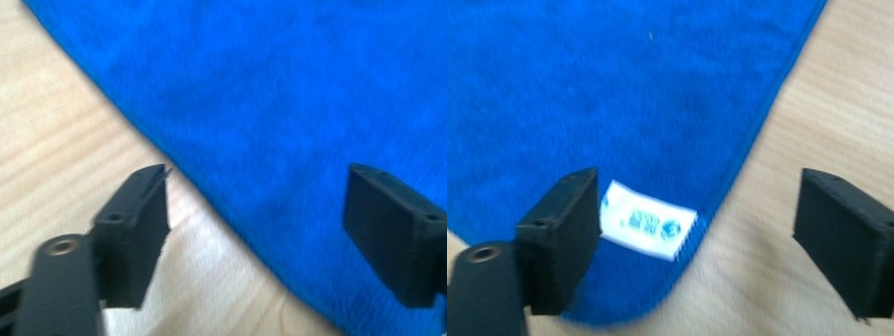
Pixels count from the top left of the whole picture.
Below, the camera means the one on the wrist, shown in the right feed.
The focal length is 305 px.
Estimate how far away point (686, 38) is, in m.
0.171
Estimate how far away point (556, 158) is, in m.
0.133
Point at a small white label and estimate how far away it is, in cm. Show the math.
Position in the image: (650, 220)
Opposite edges: (634, 250), (653, 199)
Apparent size = sqrt((653 - 634)^2 + (250 - 199)^2) = 54 px
Physical size ≈ 2.2 cm
Depth = focal length * physical size / apparent size = 305 * 2.2 / 54 = 12.4 cm
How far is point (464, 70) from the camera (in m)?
0.154
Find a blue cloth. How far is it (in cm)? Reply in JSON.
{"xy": [585, 91], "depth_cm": 15.0}
